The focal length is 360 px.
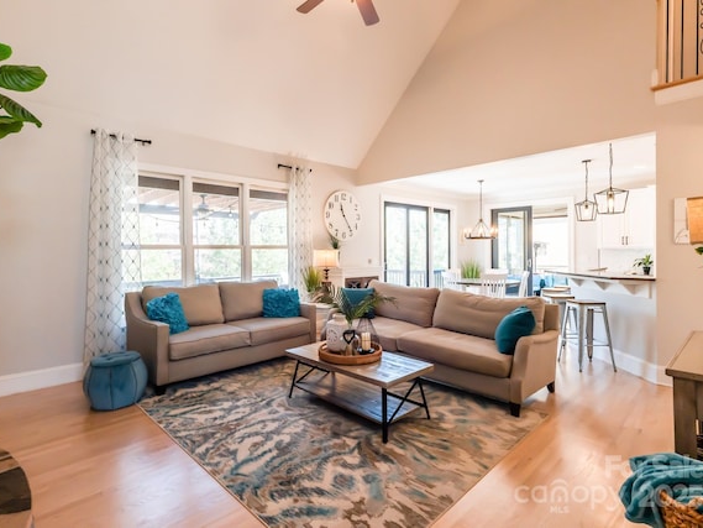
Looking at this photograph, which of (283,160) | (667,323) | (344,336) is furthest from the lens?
(283,160)

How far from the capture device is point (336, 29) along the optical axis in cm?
423

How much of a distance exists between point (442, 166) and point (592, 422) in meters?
3.53

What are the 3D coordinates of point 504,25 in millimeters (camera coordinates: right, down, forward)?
(1833, -2868, 4371)

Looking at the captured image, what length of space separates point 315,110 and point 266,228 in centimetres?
185

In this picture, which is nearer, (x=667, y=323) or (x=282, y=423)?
(x=282, y=423)

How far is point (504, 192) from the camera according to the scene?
26.4 ft

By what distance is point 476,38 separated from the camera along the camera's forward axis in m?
4.65

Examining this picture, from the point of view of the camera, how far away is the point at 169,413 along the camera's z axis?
290 cm

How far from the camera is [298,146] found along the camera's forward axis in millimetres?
5466

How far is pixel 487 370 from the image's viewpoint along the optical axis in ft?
9.92

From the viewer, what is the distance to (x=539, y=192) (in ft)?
25.1

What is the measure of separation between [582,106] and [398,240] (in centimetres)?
408

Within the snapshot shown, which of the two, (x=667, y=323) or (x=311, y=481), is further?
(x=667, y=323)

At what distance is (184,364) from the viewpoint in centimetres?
337

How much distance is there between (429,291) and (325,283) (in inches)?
75.1

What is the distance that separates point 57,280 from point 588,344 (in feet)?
19.5

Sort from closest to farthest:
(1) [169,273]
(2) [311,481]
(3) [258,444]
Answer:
1. (2) [311,481]
2. (3) [258,444]
3. (1) [169,273]

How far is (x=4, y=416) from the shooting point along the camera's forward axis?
2.83 metres

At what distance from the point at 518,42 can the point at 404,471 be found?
4.71 metres

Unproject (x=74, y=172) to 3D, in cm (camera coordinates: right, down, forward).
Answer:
(-291, -96, 363)

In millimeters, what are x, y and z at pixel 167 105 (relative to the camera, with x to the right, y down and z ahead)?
(-2123, -1821, 4024)

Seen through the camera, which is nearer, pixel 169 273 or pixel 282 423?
pixel 282 423
